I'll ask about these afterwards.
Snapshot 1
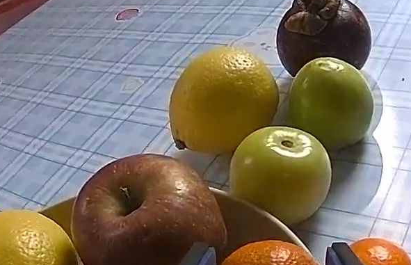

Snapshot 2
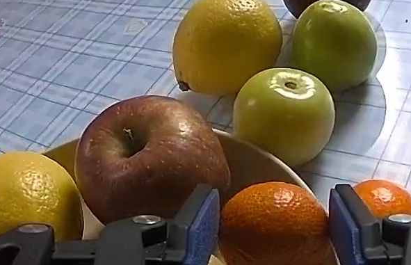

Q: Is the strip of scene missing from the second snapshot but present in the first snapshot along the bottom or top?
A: Top.
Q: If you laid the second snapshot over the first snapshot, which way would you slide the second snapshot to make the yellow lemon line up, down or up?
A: Down.
